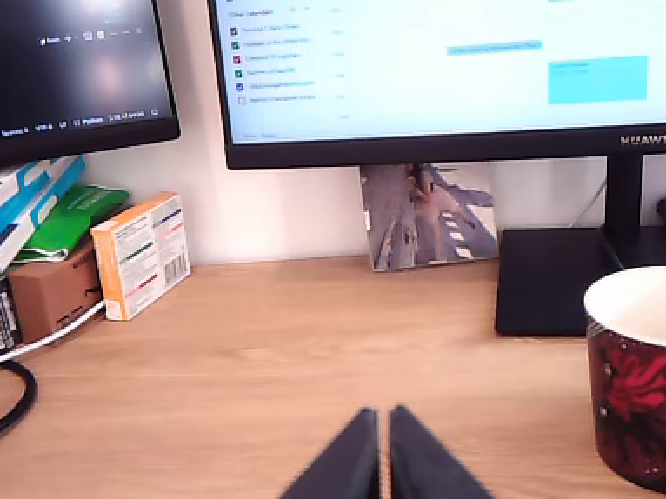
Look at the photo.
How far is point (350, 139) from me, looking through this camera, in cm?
53.0 centimetres
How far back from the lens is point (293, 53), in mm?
522 millimetres
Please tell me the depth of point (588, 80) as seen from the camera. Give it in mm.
481 millimetres
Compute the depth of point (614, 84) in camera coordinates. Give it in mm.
478 millimetres
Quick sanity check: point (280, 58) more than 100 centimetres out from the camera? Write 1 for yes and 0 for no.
0
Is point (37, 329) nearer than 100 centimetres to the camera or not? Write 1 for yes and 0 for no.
1
